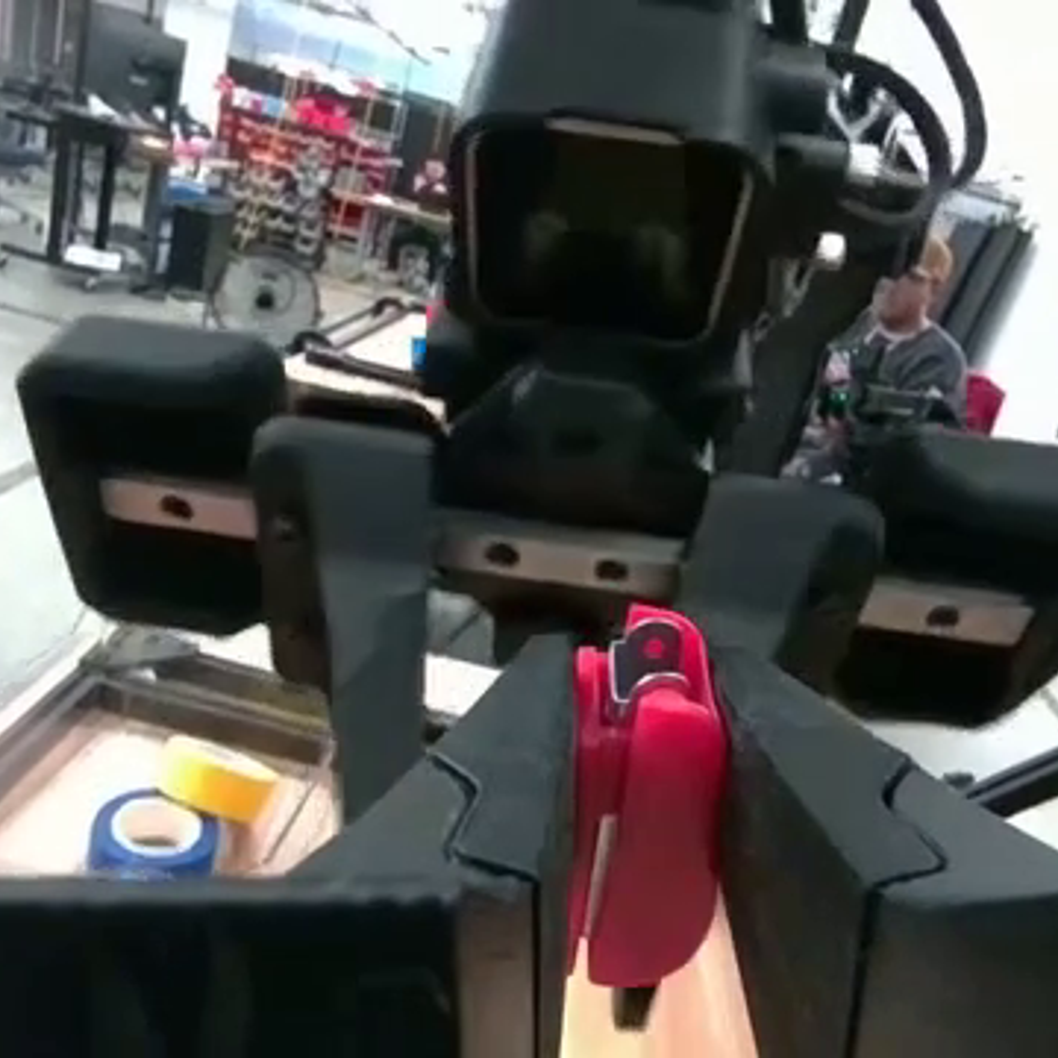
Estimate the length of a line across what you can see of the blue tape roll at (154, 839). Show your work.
True size ≈ 6.3 cm
Edge pixels: (93, 828), (222, 840)
Apparent size = √((222 − 93)² + (840 − 828)²) = 130 px
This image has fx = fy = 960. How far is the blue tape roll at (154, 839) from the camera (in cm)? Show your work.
Depth = focal length × true size / apparent size = 960 × 6.3 / 130 = 46.5 cm
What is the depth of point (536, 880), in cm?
6.4
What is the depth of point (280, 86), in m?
4.858
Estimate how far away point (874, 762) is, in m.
0.075
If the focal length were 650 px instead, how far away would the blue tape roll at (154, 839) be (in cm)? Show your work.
Depth = focal length × true size / apparent size = 650 × 6.3 / 130 = 31.5 cm
